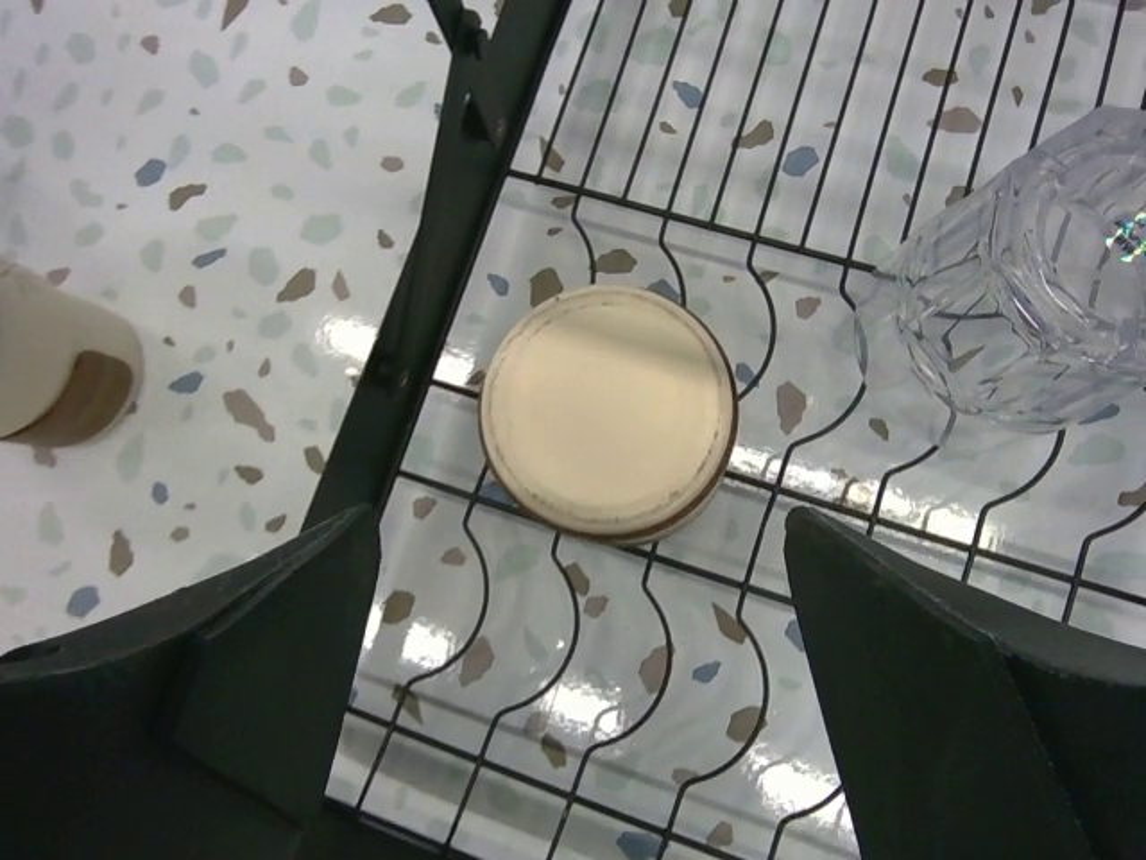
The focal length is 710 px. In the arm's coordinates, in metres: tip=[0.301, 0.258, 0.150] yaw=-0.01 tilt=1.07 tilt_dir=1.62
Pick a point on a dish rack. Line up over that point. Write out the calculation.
Dish rack: at (566, 697)
Spot straight below the gripper: (593, 532)
Error right in the image: about -0.022 m
Error up in the image: about -0.057 m
Image right, in the arm's axes = (cos(yaw), sin(yaw)) = (cos(-0.01), sin(-0.01)) = (1.000, -0.010)
Image up, in the arm's axes = (-sin(yaw), cos(yaw)) = (0.010, 1.000)
Move = error right * image right + error up * image up = -0.022 * (1.000, -0.010) + (-0.057) * (0.010, 1.000) = (-0.023, -0.057) m
Goal = tip + move = (0.301, 0.258) + (-0.023, -0.057) = (0.278, 0.201) m
Distance to move = sqrt((-0.023)^2 + (-0.057)^2) = 0.061 m
Already lined up (within 0.02 m)? 0.061 >= 0.02, so no
